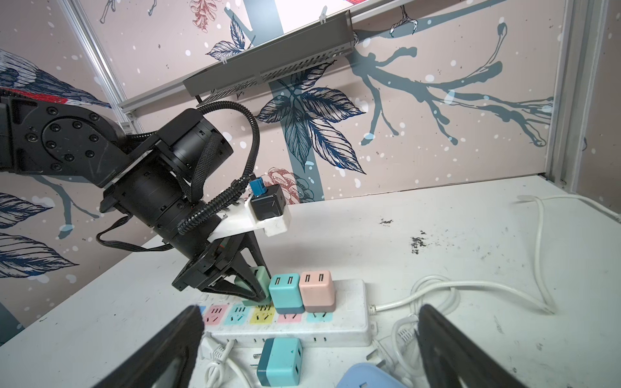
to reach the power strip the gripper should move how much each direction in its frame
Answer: 106mm left; 210mm down; 140mm forward
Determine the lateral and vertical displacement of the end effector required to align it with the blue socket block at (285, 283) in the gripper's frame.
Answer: 29mm left; 144mm down
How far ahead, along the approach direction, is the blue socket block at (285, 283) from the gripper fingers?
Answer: ~144mm
